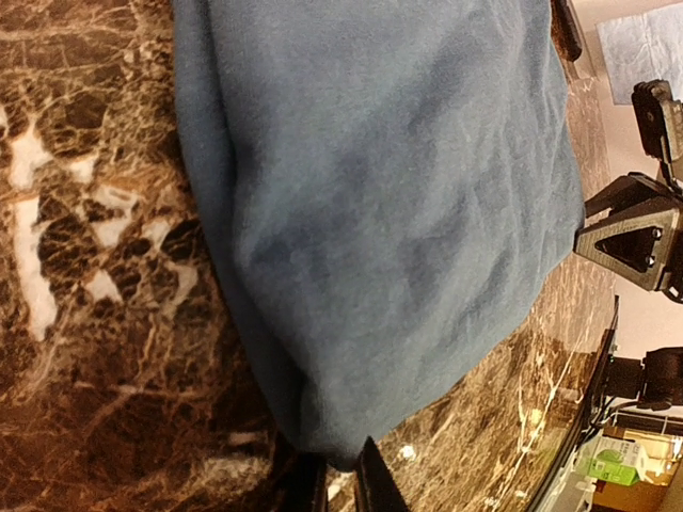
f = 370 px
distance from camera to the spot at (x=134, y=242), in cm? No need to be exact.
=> ~6 cm
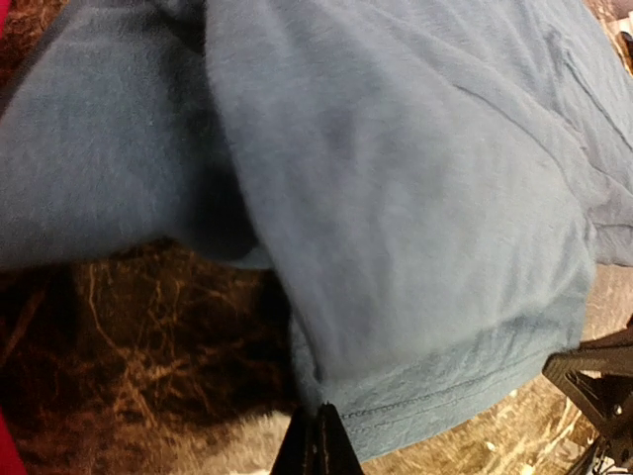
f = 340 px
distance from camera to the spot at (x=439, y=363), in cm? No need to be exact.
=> ~13 cm
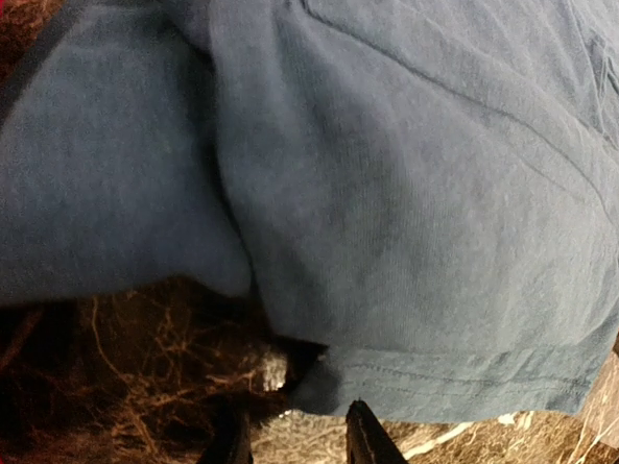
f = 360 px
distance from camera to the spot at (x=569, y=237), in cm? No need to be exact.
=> ~10 cm
